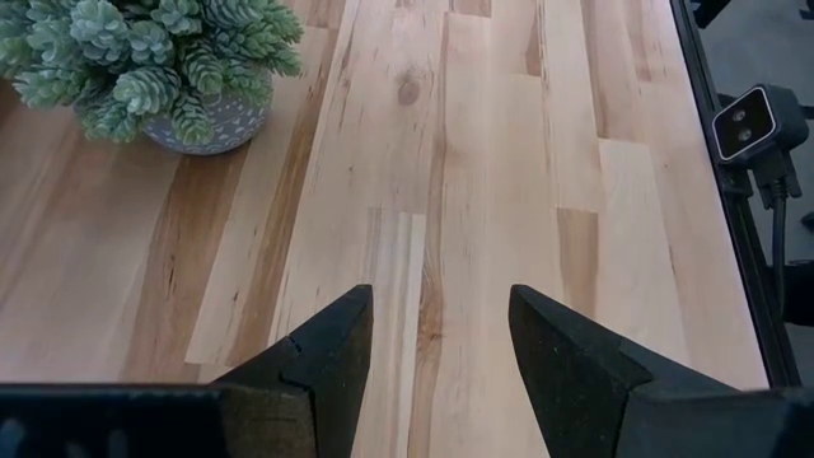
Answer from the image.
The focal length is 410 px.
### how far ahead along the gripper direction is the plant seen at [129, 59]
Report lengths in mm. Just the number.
108

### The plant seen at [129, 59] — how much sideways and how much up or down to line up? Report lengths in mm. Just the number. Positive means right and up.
(-141, 66)

